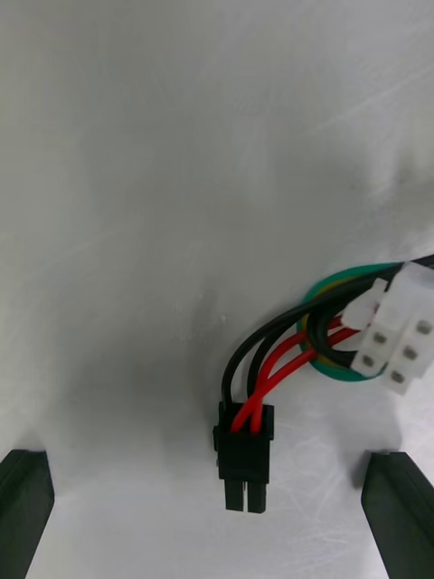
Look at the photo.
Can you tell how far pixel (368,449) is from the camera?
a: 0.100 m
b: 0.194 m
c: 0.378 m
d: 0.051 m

a

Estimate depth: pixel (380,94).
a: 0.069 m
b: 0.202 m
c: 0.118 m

a

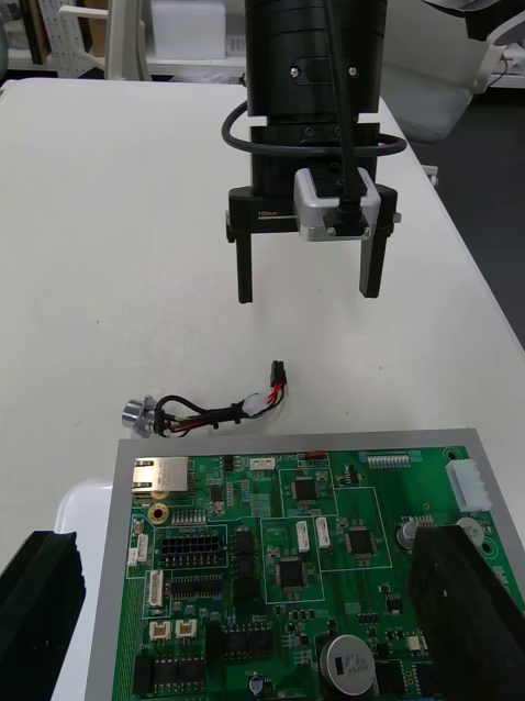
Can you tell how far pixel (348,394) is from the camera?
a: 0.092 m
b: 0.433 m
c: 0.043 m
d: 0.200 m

b

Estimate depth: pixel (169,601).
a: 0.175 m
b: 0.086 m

a

